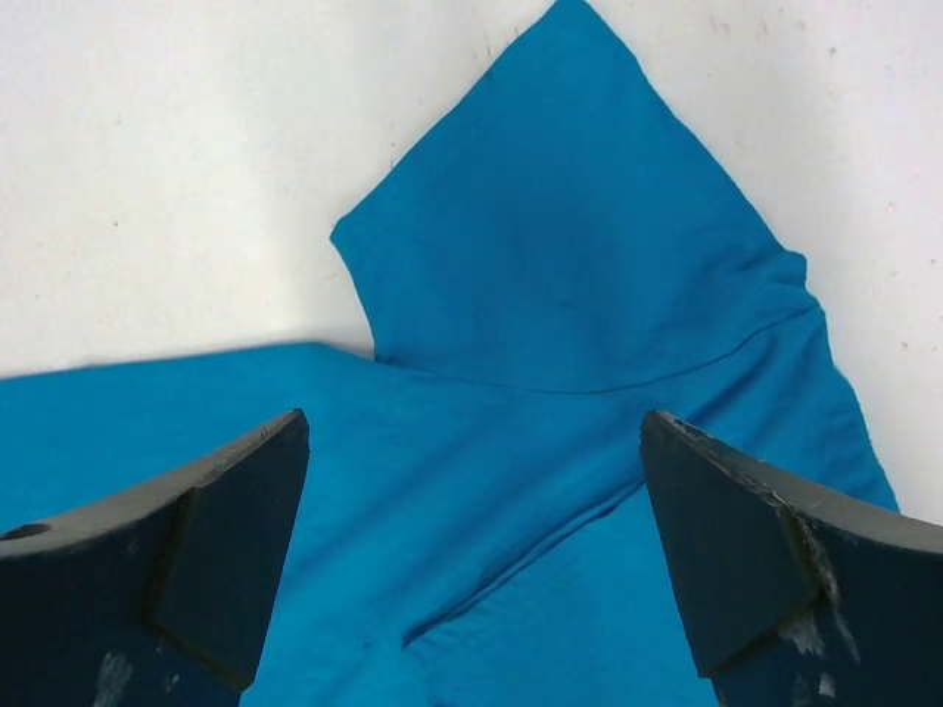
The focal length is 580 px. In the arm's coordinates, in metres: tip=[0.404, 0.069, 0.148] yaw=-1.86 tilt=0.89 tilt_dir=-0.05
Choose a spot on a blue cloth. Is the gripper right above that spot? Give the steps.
Blue cloth: pixel (565, 271)
Spot straight below the gripper: (552, 380)
Gap right in the picture ≈ 0.006 m
Gap up in the picture ≈ 0.051 m
Picture right, in the arm's axes = (cos(yaw), sin(yaw)) = (cos(-1.86), sin(-1.86)) = (-0.285, -0.958)
Picture up, in the arm's axes = (-sin(yaw), cos(yaw)) = (0.958, -0.285)
Move = gap right × picture right + gap up × picture up = 0.006 × (-0.285, -0.958) + 0.051 × (0.958, -0.285) = (0.047, -0.020) m
Target = tip + move = (0.404, 0.069) + (0.047, -0.020) = (0.451, 0.049) m
Distance to move = √(0.047² + (-0.020)²) = 0.051 m
Lined up (within 0.02 m)? 0.051 ≥ 0.02, so no
